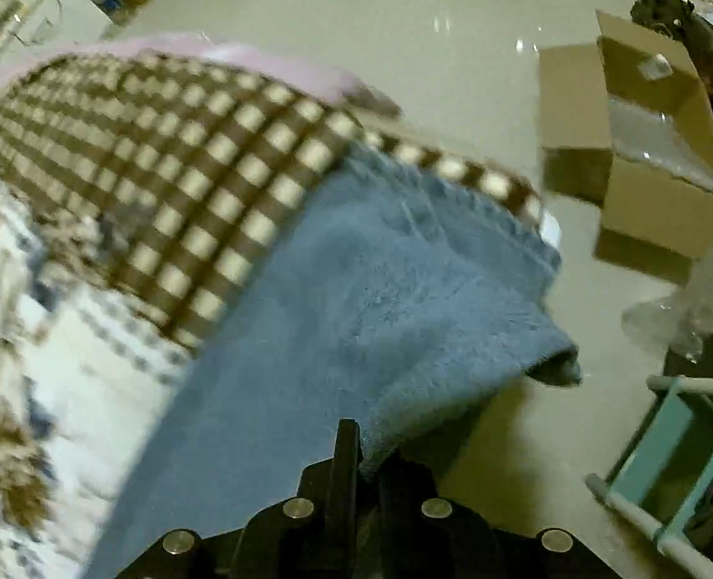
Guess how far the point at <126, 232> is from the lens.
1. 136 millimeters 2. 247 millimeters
2. 247 millimeters

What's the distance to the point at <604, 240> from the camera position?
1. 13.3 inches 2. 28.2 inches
2. 28.2 inches

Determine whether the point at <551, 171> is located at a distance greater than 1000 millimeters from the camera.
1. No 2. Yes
1. No

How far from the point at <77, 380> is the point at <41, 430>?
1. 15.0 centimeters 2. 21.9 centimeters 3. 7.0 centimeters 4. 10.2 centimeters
3. 7.0 centimeters

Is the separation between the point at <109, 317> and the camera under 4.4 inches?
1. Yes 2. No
2. No

